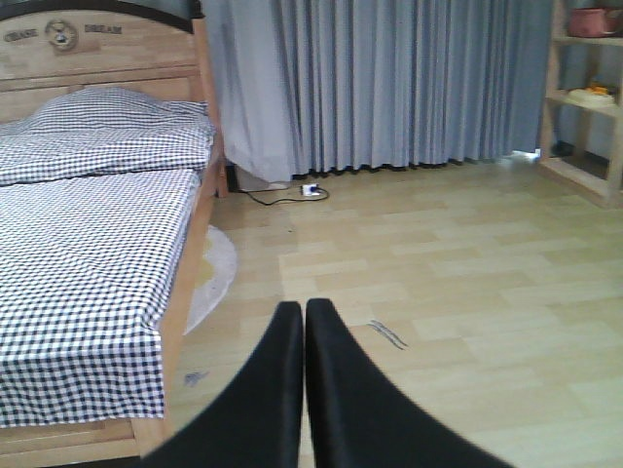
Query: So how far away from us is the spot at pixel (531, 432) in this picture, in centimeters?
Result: 124.8
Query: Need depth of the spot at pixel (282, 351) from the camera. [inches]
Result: 3.6
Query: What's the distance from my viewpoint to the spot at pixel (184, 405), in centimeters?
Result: 137.7
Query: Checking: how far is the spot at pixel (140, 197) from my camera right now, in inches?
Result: 63.4
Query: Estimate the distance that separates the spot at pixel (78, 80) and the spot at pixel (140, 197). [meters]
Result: 1.398
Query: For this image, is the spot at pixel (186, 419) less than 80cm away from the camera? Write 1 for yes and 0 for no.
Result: 0
